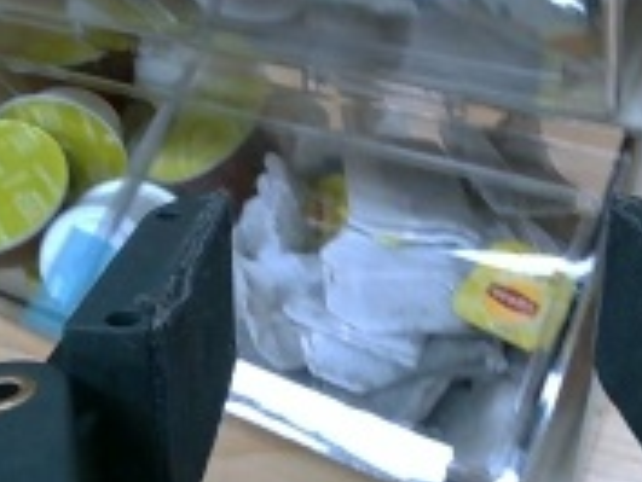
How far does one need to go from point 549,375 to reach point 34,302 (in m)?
0.143

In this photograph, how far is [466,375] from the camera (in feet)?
0.694

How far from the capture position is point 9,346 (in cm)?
33.1

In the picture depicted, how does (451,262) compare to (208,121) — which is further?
(208,121)

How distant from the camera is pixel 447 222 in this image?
0.232 metres

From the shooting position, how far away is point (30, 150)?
27.4cm

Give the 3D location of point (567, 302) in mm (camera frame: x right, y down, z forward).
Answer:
(66, 16, 207)

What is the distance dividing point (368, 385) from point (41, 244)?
12.1 centimetres

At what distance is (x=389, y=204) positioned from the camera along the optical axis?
0.238 metres

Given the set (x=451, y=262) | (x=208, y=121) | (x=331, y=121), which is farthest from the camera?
(x=208, y=121)

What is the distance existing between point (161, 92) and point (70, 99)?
0.032 m

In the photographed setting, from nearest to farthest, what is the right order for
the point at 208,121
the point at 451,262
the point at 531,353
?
1. the point at 531,353
2. the point at 451,262
3. the point at 208,121

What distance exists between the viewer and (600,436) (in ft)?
0.855

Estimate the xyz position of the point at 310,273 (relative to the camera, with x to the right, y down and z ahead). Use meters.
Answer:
(-0.003, 0.009, 0.231)

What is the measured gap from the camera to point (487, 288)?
21.6 centimetres

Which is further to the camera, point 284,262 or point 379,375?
point 284,262

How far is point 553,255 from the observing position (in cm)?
21.8

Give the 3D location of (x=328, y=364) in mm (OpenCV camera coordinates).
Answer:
(2, 34, 216)

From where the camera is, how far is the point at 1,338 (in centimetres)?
33.5

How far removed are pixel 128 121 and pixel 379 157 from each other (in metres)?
0.103

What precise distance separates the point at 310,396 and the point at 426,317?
0.128ft

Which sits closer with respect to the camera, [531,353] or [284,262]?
[531,353]

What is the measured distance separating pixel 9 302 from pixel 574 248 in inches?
6.41
